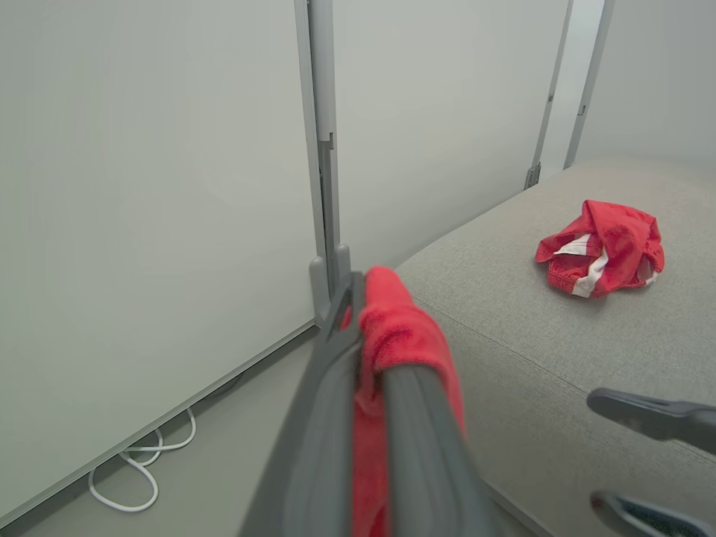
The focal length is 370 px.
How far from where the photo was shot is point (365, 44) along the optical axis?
0.680 metres

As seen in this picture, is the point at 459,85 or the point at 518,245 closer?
the point at 518,245

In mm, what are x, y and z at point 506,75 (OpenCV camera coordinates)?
(458, -594, 1069)

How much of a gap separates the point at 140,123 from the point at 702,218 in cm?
95.8

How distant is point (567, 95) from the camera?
1305 mm

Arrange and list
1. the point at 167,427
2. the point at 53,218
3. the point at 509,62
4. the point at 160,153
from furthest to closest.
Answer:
the point at 509,62 > the point at 167,427 > the point at 160,153 > the point at 53,218

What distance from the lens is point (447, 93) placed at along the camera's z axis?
35.80 inches

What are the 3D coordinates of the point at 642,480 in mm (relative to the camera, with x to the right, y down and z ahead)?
(281, 211, 340)

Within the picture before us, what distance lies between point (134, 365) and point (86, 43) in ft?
1.521

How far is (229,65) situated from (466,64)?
65.1cm

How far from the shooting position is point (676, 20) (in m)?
0.967

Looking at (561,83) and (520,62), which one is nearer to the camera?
(520,62)

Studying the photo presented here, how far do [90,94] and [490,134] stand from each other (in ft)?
3.464

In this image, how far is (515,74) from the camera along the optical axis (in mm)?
1106

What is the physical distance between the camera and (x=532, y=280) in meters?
0.504

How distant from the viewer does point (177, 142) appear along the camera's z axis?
52.8 cm

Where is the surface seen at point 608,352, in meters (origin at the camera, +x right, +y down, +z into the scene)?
(0.285, 0.095, 0.397)

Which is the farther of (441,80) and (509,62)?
(509,62)

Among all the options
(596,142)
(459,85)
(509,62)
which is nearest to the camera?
(459,85)

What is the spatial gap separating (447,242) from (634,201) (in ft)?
1.380

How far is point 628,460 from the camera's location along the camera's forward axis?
1.144 ft

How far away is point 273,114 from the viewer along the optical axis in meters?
0.613

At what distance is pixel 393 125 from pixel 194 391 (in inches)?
27.44
